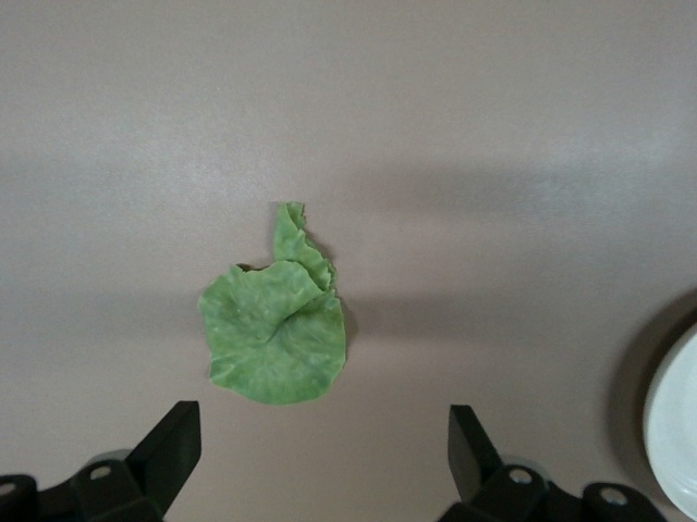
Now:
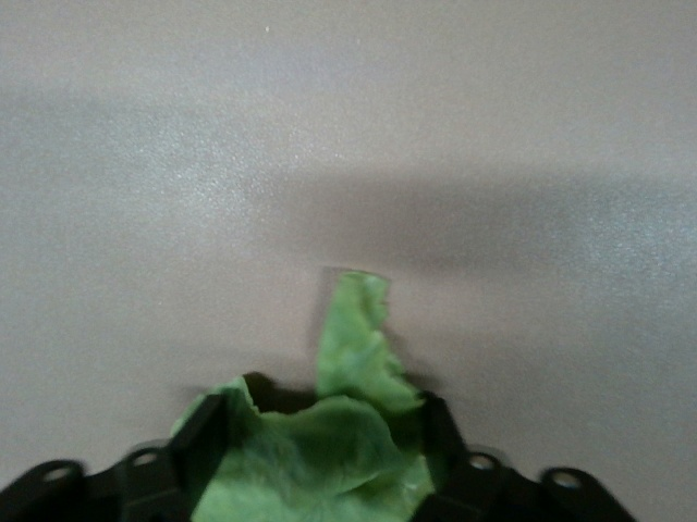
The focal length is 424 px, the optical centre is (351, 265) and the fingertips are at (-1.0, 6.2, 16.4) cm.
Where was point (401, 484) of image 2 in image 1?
[323, 307]
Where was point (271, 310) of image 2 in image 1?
[244, 229]
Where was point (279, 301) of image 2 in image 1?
[247, 224]
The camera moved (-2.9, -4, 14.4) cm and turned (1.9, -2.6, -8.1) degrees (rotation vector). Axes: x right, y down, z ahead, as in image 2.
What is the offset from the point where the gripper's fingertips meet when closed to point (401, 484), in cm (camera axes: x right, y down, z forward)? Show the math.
Same point in image 1: (323, 307)
Lens distortion: small
With the camera's turn undone = (323, 307) rotated by (-1.9, 2.6, 8.1) degrees = (336, 318)
Disparity in y = 318 − 484 = -166 px
Pixels from centre = 318 − 265 = 53 px
Depth = (focal length × move down − pixels from centre × move ahead) ÷ disparity = (424 × (-4) − 53 × 14.4) ÷ (-166) = (-1696 − 763.2) ÷ (-166) = -2459.2 ÷ (-166) = 14.8 cm
Right of the camera = (x − centre x) × depth ÷ focal length = (401 − 351) × 14.8 ÷ 424 = 1.7 cm
Down from the camera = (y − centre y) × depth ÷ focal length = (484 − 265) × 14.8 ÷ 424 = 7.6 cm
From the fingertips = (right, down, depth) − fingertips = (1.7, 7.6, 14.8) − (-1.0, 6.2, 16.4) = (2.7, 1.4, -1.6) cm
Between the fingers? maybe
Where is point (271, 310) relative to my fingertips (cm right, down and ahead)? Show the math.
Same point in image 1: (244, 229)
Lens distortion: small
With the camera's turn undone = (244, 229) rotated by (-1.9, 2.6, 8.1) degrees = (270, 230)
Disparity in y = 230 − 310 = -80 px
Pixels from centre = 230 − 265 = -35 px
Depth = (focal length × move down − pixels from centre × move ahead) ÷ disparity = (424 × (-4) − (-35) × 14.4) ÷ (-80) = (-1696 − (-504)) ÷ (-80) = -1192 ÷ (-80) = 14.9 cm
Right of the camera = (x − centre x) × depth ÷ focal length = (271 − 351) × 14.9 ÷ 424 = -2.8 cm
Down from the camera = (y − centre y) × depth ÷ focal length = (310 − 265) × 14.9 ÷ 424 = 1.6 cm
From the fingertips = (right, down, depth) − fingertips = (-2.8, 1.6, 14.9) − (-1.0, 6.2, 16.4) = (-1.8, -4.6, -1.5) cm
Between the fingers? no
